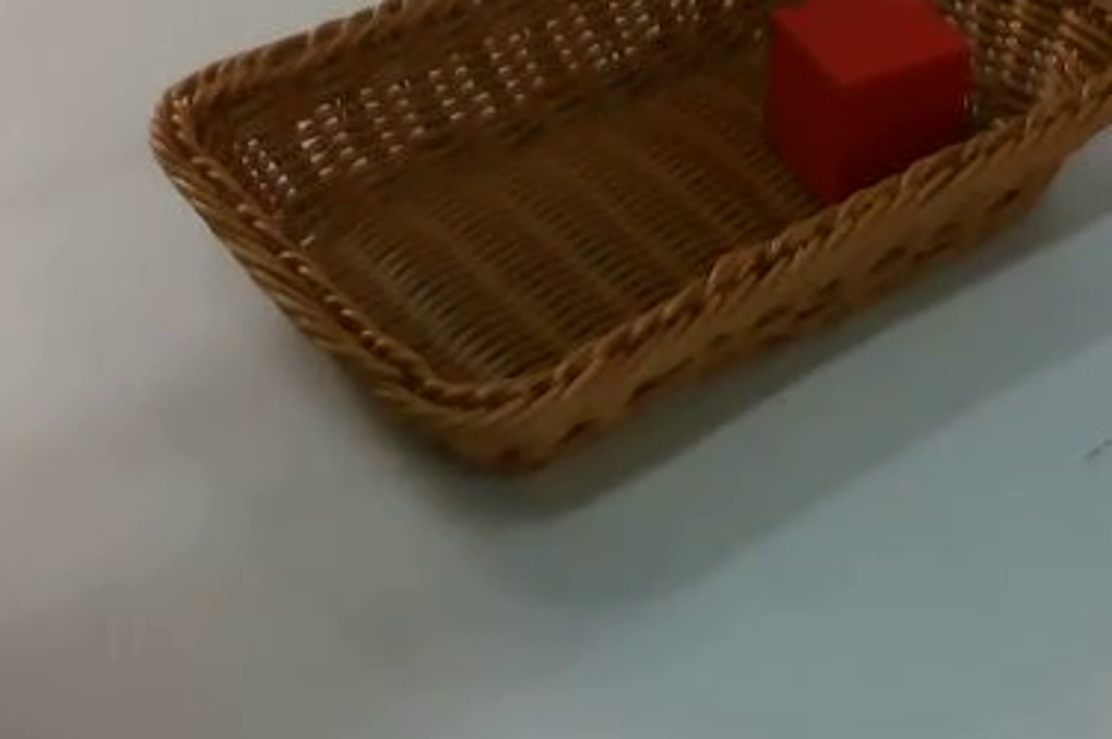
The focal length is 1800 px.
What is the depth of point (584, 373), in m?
0.497
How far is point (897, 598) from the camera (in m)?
0.515
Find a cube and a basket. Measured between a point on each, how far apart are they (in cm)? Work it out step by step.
Cube: at (870, 72), depth ~ 57.1 cm
Basket: at (510, 184), depth ~ 62.4 cm
Difference across the image ~ 12.2 cm
Depth difference = 62.4 - 57.1 = 5.3 cm
Total distance = sqrt(difference across the image**2 + depth difference**2) = sqrt(12.2**2 + 5.3**2) = 13.3 cm
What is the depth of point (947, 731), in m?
0.483
